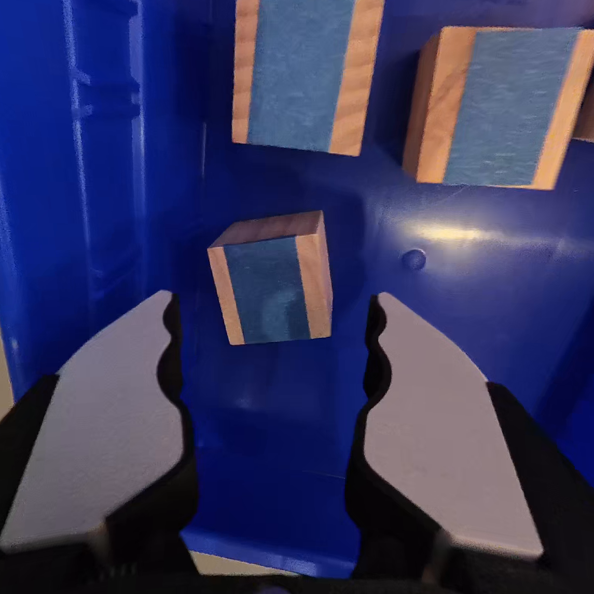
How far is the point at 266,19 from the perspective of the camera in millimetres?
116

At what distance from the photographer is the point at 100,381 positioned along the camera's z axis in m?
0.086

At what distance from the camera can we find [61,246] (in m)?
0.099

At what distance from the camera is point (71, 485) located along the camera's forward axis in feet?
0.210

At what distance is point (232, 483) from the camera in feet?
0.711

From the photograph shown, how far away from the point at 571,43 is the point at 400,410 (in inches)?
4.09

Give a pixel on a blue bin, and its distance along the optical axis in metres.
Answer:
[60, 92], 0.090 metres

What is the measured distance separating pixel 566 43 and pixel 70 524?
0.152m

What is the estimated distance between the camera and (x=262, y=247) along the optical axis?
0.141 metres

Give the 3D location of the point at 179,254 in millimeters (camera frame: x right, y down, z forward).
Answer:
(-47, -16, 165)

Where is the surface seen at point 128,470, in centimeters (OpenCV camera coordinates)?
(-2.8, 2.9, 6.7)

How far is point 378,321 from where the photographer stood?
0.399 ft

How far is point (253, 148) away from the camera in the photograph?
6.57 inches
